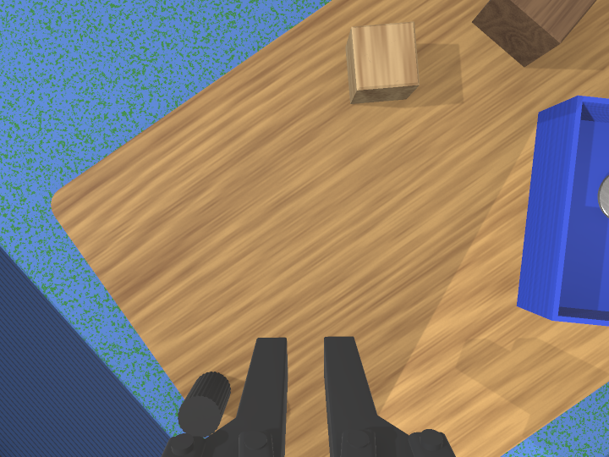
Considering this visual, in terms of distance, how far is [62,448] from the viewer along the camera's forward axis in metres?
1.073

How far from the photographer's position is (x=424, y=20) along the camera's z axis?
22.3cm

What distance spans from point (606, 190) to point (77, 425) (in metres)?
1.162

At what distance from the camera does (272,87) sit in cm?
22.3

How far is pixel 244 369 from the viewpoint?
0.226m

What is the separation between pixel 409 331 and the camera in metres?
0.227

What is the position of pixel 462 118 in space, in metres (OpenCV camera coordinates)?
(0.074, -0.051, 0.225)

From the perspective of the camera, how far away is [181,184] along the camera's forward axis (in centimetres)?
22.3

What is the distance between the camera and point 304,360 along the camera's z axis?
0.226 meters

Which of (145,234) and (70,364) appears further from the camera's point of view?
(70,364)

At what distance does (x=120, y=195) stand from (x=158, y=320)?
61 millimetres

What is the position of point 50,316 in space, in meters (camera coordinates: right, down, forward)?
(-0.564, 0.194, 1.065)

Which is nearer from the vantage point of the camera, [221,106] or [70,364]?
[221,106]

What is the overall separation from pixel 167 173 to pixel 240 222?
4.1 cm

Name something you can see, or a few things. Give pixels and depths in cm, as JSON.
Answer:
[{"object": "cap", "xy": [205, 404], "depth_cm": 19.5}, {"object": "block", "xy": [530, 24], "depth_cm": 19.6}]

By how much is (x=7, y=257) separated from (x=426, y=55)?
1.110 m

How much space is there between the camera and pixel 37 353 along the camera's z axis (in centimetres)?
106.7

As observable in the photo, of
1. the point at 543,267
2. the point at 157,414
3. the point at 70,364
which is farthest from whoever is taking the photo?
the point at 70,364
